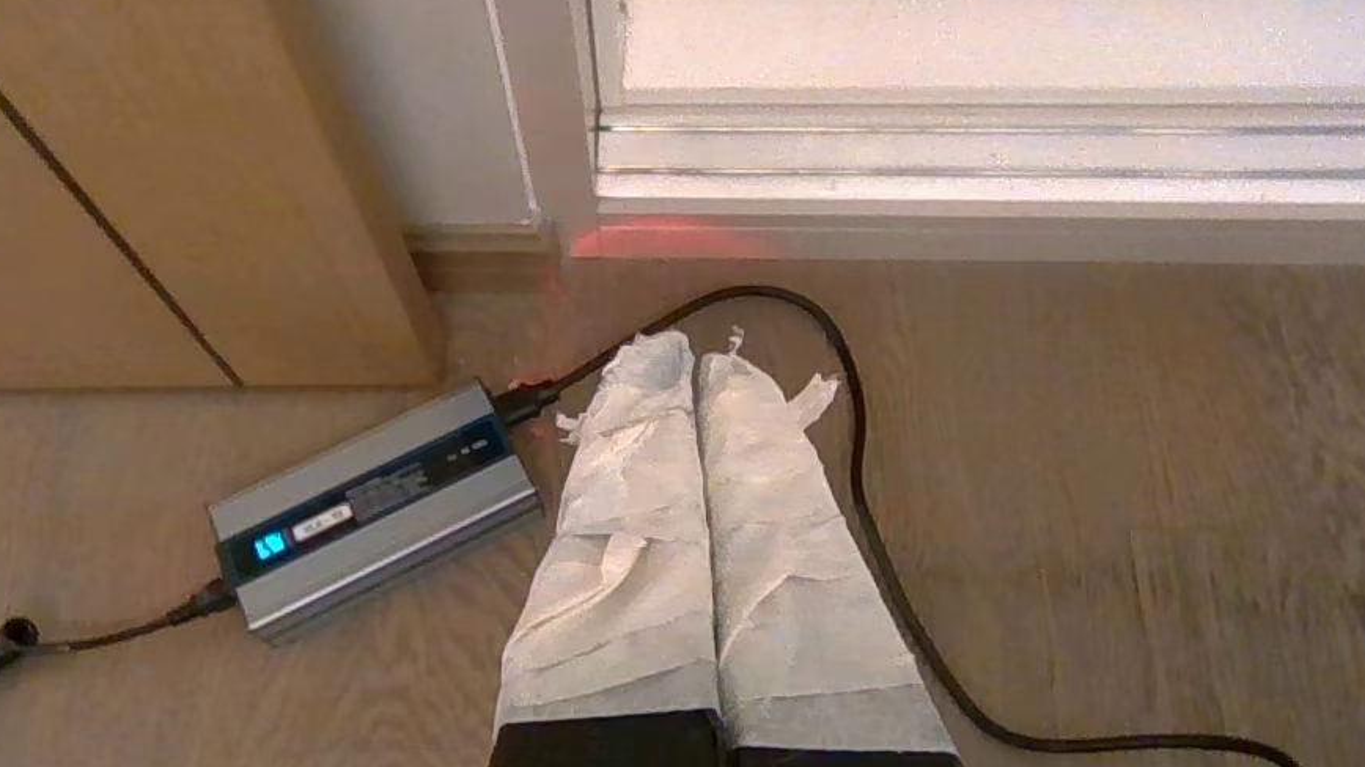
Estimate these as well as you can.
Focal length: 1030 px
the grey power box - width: 4 inches
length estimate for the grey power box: 8 inches
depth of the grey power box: 28 inches
